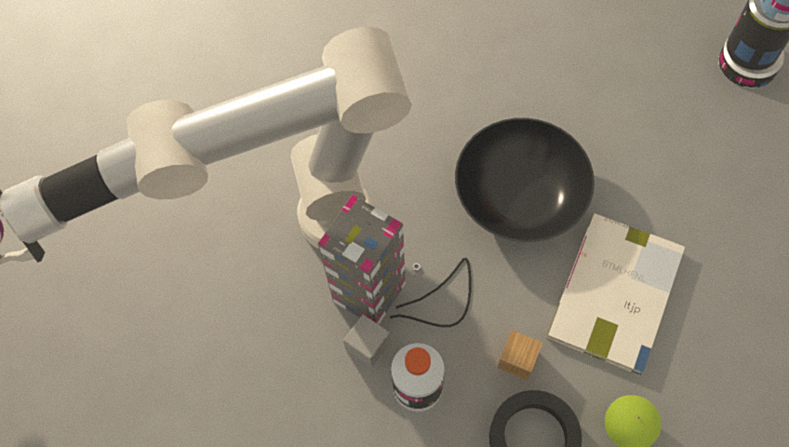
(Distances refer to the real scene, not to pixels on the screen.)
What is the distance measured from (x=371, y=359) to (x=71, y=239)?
1.495 ft

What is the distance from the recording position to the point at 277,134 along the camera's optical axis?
994mm

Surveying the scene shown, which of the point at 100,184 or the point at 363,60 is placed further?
the point at 100,184

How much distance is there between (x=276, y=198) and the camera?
129.2 centimetres

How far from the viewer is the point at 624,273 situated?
3.999ft

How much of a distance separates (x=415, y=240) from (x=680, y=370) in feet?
1.253

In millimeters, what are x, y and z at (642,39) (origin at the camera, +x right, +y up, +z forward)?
(370, 274, 1383)

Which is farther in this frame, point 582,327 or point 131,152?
point 582,327

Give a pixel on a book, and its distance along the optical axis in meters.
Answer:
(616, 293), 1.208 meters

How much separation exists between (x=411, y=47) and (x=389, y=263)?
429mm

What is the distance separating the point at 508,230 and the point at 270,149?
14.10 inches

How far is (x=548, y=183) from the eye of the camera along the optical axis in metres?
1.286

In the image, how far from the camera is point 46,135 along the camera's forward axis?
4.404 ft

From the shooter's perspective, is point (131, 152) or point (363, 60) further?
point (131, 152)

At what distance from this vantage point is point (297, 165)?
1145 mm

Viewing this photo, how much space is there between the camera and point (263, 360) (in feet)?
3.934

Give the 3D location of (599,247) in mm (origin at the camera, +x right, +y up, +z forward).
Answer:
(273, -32, 1235)

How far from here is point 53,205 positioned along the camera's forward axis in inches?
40.25
